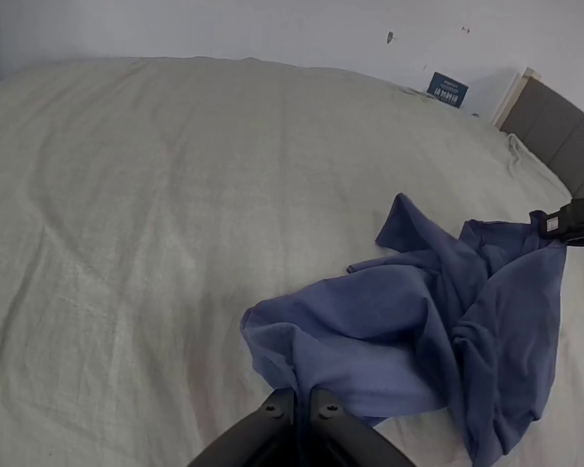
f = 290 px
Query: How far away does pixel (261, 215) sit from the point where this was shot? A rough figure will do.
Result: About 304 mm
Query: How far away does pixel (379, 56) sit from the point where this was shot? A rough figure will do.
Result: About 871 mm
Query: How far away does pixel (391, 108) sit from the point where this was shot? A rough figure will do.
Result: About 668 mm
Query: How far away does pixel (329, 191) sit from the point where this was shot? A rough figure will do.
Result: About 357 mm
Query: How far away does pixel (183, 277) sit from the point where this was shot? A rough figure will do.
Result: About 235 mm
